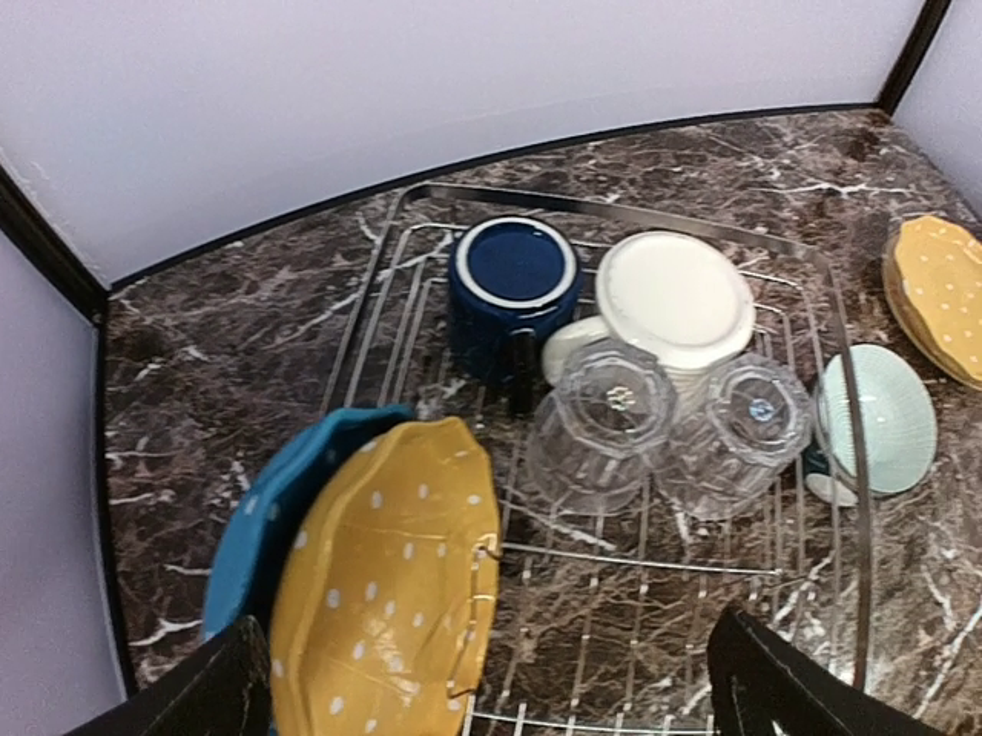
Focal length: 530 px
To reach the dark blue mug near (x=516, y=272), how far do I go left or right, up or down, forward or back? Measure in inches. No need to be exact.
right: 1 inch; up: 1 inch; forward: 9 inches
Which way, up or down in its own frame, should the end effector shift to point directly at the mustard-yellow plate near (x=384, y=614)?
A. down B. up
A.
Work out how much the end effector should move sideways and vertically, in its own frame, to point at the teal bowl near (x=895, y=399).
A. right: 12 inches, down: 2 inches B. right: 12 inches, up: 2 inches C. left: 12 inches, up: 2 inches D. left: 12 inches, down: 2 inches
A.
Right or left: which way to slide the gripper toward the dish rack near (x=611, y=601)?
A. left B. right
B.
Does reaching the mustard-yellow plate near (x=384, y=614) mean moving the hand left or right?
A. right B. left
B.
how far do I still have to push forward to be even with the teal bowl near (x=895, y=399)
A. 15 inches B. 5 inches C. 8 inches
C.
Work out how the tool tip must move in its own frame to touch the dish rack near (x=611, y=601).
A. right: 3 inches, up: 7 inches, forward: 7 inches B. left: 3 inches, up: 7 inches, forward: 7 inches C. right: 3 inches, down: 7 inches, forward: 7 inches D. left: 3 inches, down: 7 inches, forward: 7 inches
C.
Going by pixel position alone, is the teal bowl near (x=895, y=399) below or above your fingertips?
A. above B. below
A.
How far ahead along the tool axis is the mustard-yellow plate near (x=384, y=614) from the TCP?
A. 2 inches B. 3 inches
B.
